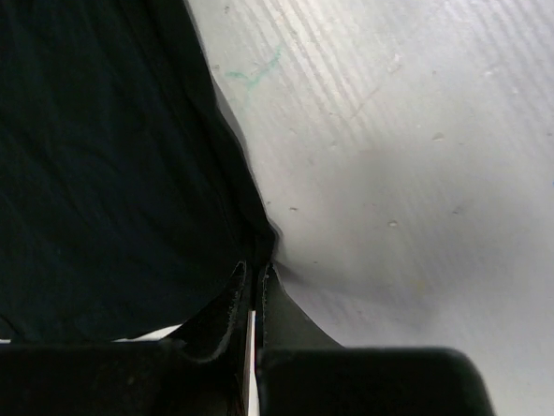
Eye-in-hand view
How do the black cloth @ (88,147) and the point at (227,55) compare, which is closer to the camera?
Going with the point at (227,55).
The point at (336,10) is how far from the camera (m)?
That's 0.12 meters.
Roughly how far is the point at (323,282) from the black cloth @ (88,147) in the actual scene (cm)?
Roughly 12 centimeters.
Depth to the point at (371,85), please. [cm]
12 centimeters.
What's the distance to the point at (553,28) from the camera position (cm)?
Close to 10 centimeters.
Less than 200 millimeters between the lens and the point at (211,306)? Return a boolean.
True
